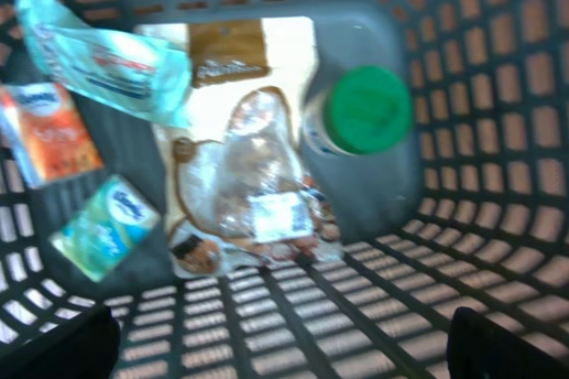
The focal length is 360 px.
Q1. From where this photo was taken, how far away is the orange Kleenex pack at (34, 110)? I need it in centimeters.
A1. It's 27.5 centimeters away.

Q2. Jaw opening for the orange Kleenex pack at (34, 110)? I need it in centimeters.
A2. About 5.4 centimeters.

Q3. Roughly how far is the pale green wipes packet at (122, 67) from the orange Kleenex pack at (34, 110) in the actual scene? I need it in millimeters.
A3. Looks like 75 millimeters.

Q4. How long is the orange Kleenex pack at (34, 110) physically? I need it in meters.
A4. Roughly 0.077 meters.

